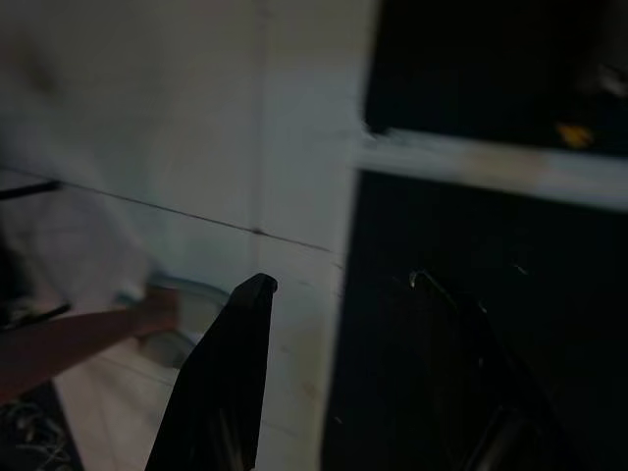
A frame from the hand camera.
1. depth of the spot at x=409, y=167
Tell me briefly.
52.4 centimeters from the camera.
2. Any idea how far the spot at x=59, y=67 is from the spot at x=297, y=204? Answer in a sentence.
It's about 56.3 centimeters.
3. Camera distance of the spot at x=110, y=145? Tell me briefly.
Maybe 76.5 centimeters.
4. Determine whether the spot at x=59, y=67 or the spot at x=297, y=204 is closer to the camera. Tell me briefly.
The spot at x=297, y=204, by the look of it.
